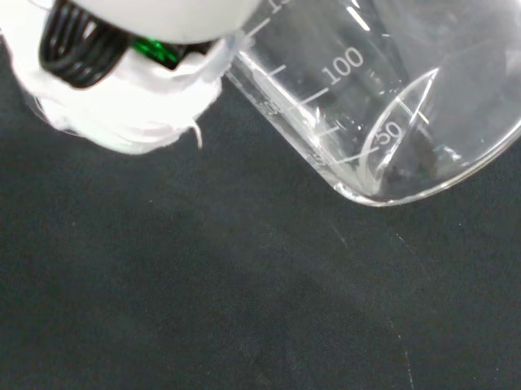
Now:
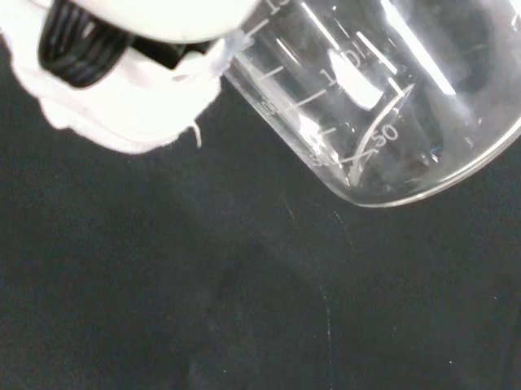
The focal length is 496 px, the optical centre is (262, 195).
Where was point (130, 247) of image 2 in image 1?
[158, 293]
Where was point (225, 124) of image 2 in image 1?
[253, 151]
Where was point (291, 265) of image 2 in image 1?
[350, 300]
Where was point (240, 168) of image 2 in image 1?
[276, 196]
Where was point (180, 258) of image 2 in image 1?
[216, 302]
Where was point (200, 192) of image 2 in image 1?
[233, 226]
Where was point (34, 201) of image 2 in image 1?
[51, 252]
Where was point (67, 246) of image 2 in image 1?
[88, 298]
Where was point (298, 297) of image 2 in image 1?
[365, 339]
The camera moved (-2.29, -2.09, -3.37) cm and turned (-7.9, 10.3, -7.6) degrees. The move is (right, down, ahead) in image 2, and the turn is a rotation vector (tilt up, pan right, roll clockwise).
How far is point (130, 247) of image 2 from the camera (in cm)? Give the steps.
Match in image 1: (158, 293)
Lens distortion: small
Corrected for the turn = (158, 293) rotated by (7.9, -10.3, 7.6) degrees = (55, 206)
Shift in x = 55 - 130 = -75 px
Pixels from centre = 55 - 262 = -207 px
Depth = (focal length * move right - pixels from centre * move ahead) / shift = (496 * (-2.29) - (-207) * (-3.37)) / (-75) = (-1135.84 - 697.59) / (-75) = -1833.43 / (-75) = 24.4 cm
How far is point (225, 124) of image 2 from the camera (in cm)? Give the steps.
Match in image 1: (253, 151)
Lens distortion: small
Corrected for the turn = (253, 151) rotated by (7.9, -10.3, 7.6) degrees = (172, 72)
Shift in x = 172 - 225 = -53 px
Pixels from centre = 172 - 262 = -90 px
Depth = (focal length * move right - pixels from centre * move ahead) / shift = (496 * (-2.29) - (-90) * (-3.37)) / (-53) = (-1135.84 - 303.3) / (-53) = -1439.14 / (-53) = 27.2 cm
